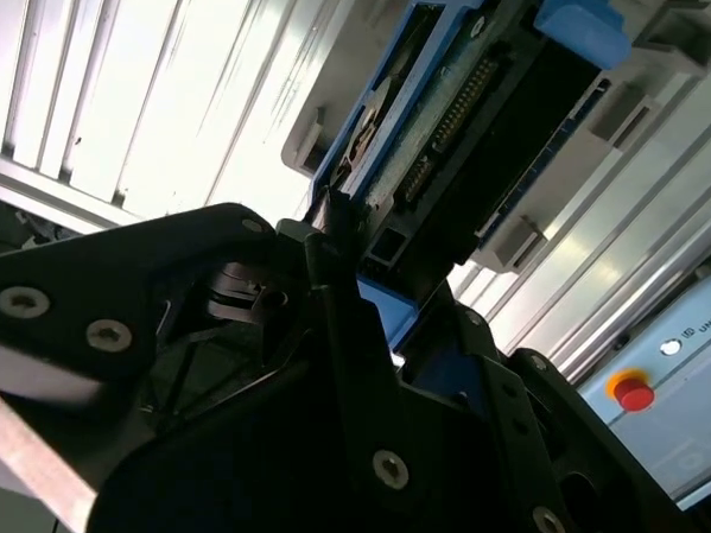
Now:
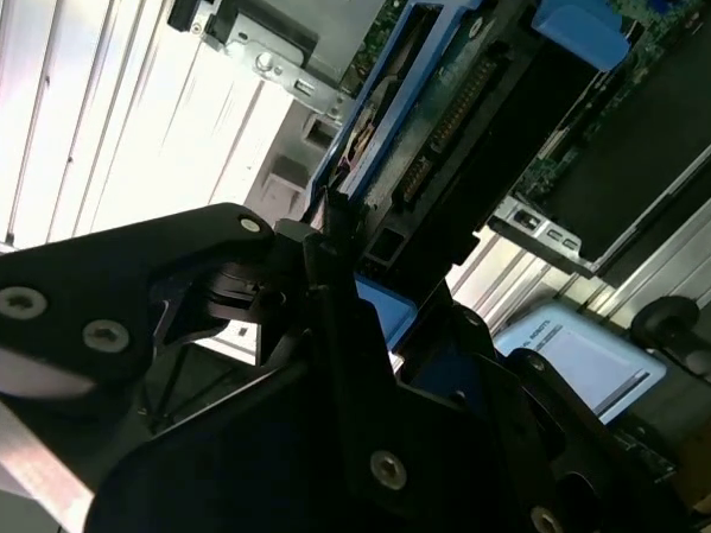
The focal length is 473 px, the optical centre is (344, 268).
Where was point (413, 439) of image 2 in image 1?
on the gripper
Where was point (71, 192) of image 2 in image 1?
[45, 37]
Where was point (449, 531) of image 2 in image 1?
on the gripper
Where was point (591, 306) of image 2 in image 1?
out of view
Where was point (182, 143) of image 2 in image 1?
out of view
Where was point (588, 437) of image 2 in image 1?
on the gripper
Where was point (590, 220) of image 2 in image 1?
out of view
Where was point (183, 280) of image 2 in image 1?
on the gripper
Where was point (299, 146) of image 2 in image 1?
out of view
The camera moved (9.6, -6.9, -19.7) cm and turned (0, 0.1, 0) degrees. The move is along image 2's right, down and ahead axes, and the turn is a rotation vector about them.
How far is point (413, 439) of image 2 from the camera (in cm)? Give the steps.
In image 1: it moves with the camera, so can't triangulate
Estimated depth ≈ 7.2 cm
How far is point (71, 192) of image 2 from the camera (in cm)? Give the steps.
In image 1: (45, 37)
Lens distortion: small
With the camera's turn undone = (45, 37) rotated by (0, -0.1, 0) degrees = (44, 37)
Disparity in y = 37 - 192 = -155 px
Pixels from centre = 37 - 268 = -231 px
Depth = (focal length × move down - pixels from centre × move ahead) / disparity = (473 × (-6.9) - (-231) × (-19.7)) / (-155) = (-3263.7 - 4550.7) / (-155) = -7814.4 / (-155) = 50.4 cm
